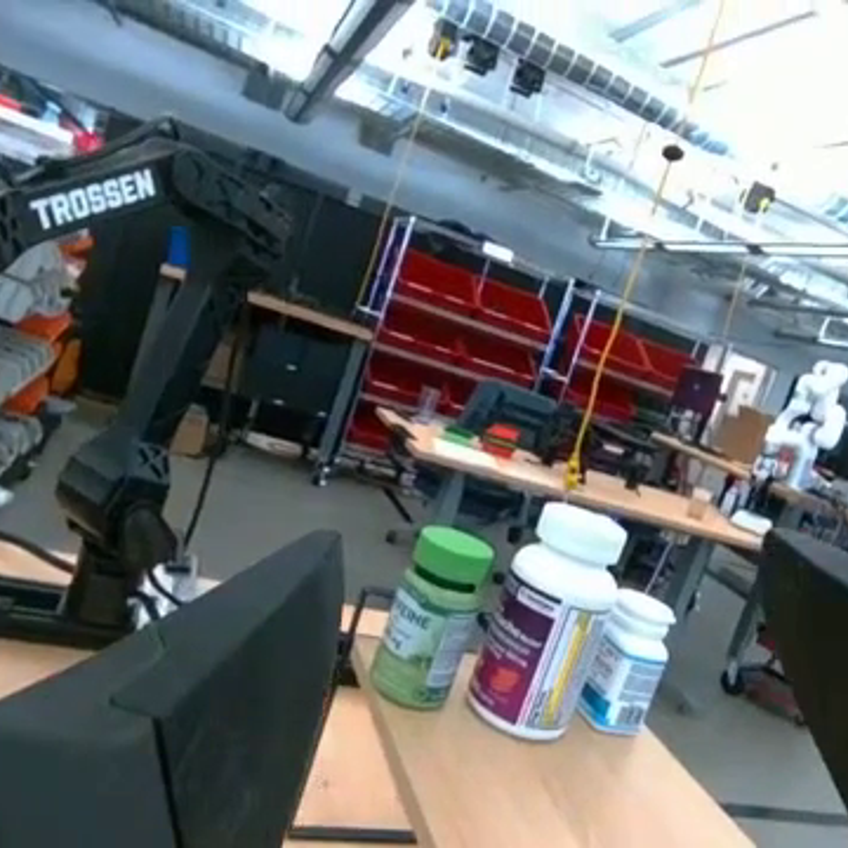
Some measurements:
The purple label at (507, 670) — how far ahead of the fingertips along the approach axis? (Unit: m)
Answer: 0.26 meters.
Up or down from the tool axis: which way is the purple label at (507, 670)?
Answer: Down.
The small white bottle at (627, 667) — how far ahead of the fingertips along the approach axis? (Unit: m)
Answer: 0.30 meters.
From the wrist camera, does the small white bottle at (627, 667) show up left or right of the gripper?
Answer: Right.
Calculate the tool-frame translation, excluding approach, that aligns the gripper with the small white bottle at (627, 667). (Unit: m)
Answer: Right by 0.08 meters / down by 0.25 meters.
